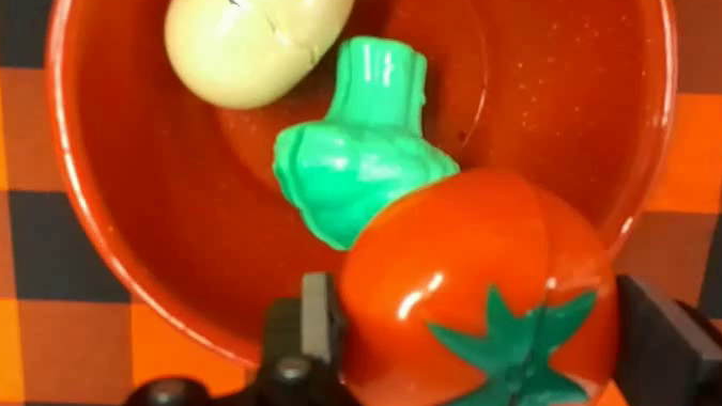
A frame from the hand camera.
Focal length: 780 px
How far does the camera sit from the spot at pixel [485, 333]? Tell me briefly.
It's roughly 13.9cm from the lens.
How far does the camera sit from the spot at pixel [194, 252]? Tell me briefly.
It's roughly 23.7cm from the lens.
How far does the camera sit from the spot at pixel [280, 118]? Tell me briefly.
It's roughly 26.1cm from the lens.
